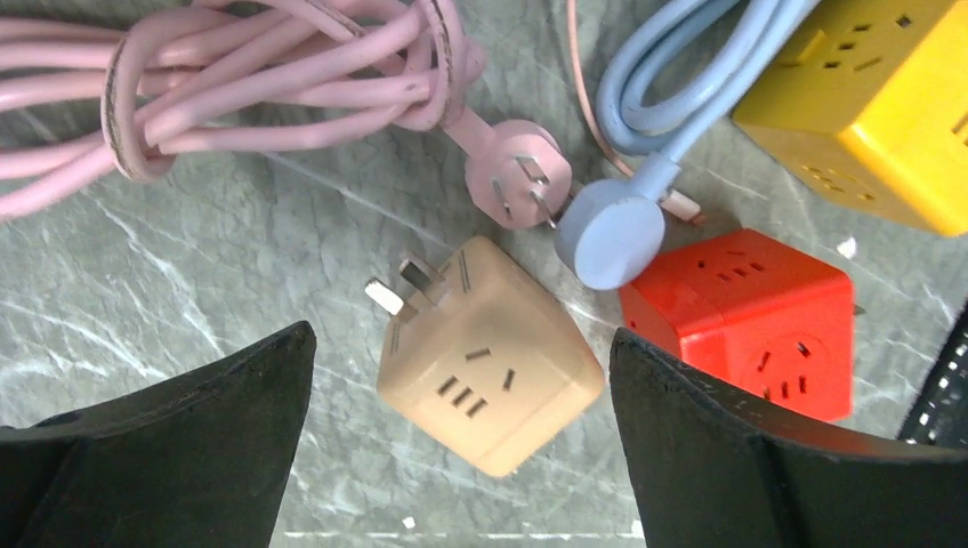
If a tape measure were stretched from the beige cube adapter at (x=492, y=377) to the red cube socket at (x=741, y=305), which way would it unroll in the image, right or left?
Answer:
right
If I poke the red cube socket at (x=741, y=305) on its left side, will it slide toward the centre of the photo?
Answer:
no
